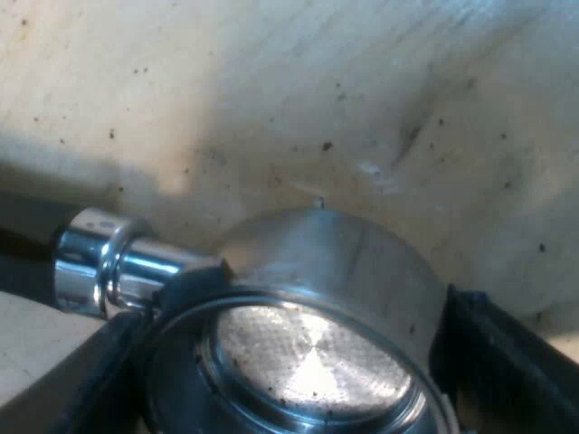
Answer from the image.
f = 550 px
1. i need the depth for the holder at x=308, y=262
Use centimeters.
9.9 cm
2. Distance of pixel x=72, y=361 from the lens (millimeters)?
85 mm
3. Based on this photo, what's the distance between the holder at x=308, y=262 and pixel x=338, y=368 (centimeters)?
3.0 cm
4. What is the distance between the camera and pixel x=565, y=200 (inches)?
3.9 in
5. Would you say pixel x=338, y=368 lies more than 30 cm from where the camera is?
nope
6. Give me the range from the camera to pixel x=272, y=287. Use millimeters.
92 mm
